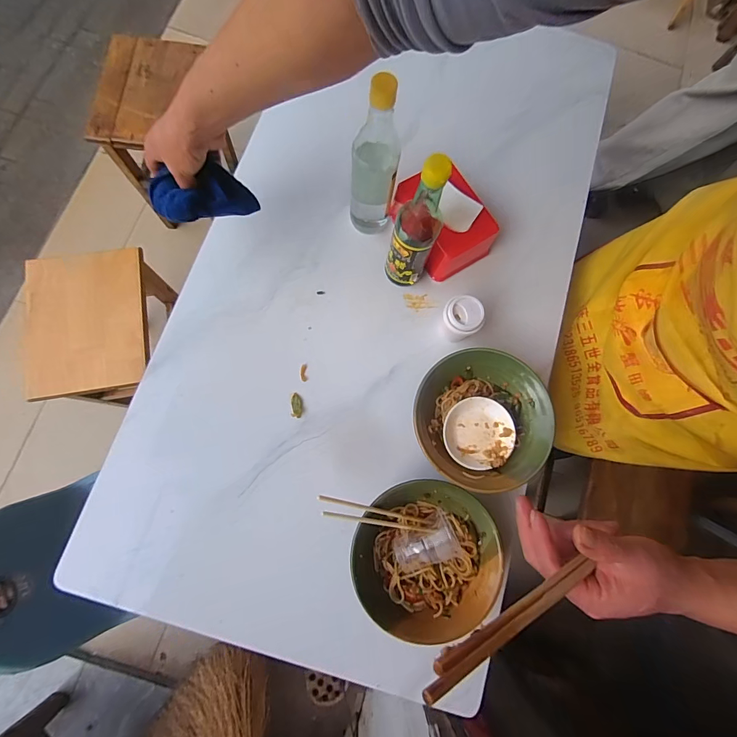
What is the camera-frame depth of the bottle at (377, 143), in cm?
52.3
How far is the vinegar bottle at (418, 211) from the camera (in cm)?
51.3
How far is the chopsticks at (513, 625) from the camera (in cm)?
24.8
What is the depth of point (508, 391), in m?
0.50
